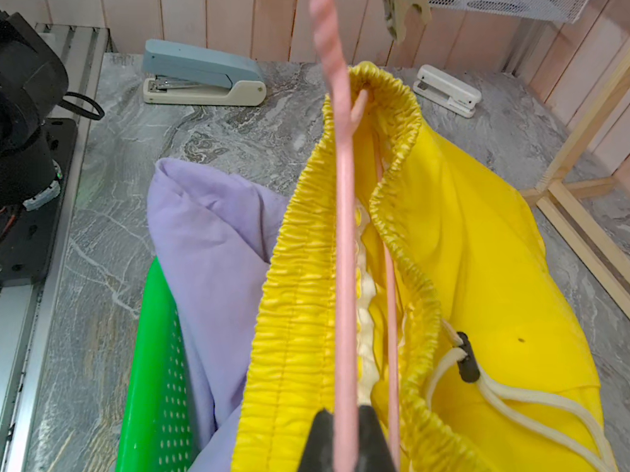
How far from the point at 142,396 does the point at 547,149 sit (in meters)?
0.627

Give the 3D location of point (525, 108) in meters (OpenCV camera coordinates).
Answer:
(0.365, -0.207, 0.689)

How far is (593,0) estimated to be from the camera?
0.635m

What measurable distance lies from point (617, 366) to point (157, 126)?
1.807 feet

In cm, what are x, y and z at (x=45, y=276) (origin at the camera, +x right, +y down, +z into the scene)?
(-22.8, 3.0, 38.3)

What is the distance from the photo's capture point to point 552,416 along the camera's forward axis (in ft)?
0.797

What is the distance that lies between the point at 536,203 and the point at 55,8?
0.700 metres

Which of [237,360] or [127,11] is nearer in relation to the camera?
[237,360]

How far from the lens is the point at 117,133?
1.621 feet

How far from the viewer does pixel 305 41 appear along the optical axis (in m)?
0.695

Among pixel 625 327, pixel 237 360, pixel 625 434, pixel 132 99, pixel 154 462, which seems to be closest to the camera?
pixel 154 462

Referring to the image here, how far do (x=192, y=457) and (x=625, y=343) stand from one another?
42.1 cm

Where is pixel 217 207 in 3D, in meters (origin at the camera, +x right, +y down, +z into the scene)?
(-0.070, -0.021, 0.310)

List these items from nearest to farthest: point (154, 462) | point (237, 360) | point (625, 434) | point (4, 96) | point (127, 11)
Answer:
point (154, 462) < point (237, 360) < point (4, 96) < point (625, 434) < point (127, 11)

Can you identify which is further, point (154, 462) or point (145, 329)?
point (145, 329)

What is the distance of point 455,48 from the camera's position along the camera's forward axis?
747mm

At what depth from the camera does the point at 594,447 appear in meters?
0.239

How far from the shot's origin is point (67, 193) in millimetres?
436

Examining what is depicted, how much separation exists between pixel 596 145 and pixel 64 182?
0.760 meters

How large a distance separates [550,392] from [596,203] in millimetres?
421

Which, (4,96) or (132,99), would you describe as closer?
(4,96)

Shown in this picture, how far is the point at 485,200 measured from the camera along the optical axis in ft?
1.019

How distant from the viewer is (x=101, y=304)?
373 mm
